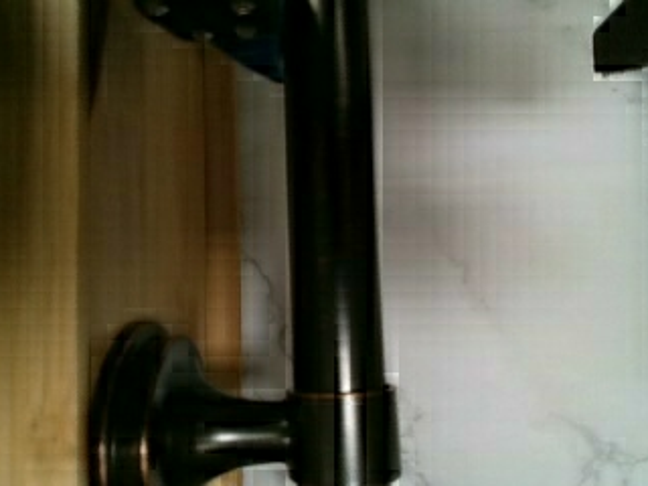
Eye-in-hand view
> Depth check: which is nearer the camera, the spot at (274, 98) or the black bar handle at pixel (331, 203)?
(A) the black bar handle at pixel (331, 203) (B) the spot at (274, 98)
A
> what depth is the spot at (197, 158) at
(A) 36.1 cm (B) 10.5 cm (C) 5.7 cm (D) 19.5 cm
D
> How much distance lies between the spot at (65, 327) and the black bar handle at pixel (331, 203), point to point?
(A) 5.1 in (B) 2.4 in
B
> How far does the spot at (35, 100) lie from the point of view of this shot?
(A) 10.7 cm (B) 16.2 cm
A
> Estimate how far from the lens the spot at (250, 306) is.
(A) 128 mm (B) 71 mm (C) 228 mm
C
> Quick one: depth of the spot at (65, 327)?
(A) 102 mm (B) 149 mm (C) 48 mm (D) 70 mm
A
